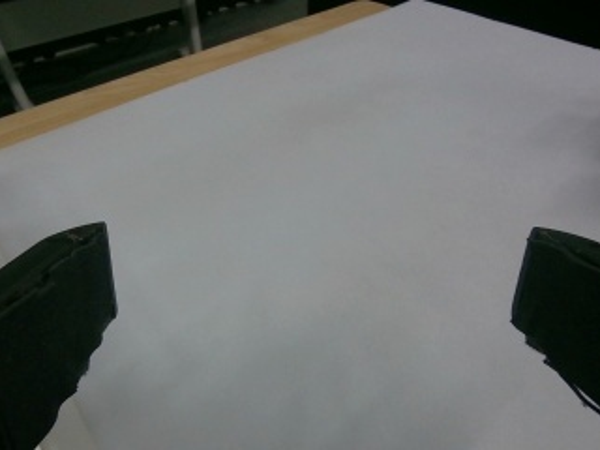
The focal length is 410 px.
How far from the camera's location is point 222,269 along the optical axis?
24.7 cm

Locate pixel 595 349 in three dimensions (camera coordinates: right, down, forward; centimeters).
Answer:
(5.1, 2.1, 7.3)

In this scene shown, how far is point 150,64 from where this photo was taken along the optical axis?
5.740ft

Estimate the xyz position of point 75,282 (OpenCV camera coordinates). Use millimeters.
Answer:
(-40, 10, 70)

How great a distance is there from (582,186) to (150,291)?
319mm

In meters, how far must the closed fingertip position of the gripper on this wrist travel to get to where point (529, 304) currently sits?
0.052

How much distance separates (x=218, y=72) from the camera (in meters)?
0.427

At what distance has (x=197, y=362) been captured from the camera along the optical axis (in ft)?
0.670

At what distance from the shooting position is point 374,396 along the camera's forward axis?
19.8 cm

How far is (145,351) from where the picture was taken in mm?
206

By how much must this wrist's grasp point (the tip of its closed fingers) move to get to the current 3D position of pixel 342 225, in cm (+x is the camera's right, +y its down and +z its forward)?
(2.5, -0.6, 16.4)

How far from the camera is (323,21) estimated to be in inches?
22.20

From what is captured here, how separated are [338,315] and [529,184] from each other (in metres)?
0.194

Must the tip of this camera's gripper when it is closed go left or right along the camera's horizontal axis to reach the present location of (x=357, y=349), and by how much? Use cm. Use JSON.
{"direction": "right", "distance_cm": 2.6}

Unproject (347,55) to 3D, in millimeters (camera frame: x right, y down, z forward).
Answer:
(54, -195, 469)

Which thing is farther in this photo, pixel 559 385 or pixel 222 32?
pixel 222 32

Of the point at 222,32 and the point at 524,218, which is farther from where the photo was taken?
the point at 222,32

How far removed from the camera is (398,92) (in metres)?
0.411

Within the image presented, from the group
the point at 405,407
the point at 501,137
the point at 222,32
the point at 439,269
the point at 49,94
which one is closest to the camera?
the point at 405,407

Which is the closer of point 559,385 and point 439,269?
point 559,385

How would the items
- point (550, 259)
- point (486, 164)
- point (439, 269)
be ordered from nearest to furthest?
point (550, 259) → point (439, 269) → point (486, 164)

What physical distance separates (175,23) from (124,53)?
0.360 m

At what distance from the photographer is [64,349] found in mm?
68

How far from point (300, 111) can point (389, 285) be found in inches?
7.96

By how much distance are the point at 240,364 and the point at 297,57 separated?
1.209 feet

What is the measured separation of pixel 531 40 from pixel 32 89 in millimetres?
1716

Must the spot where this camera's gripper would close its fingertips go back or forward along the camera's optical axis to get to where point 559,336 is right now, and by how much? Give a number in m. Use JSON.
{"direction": "back", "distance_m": 0.034}
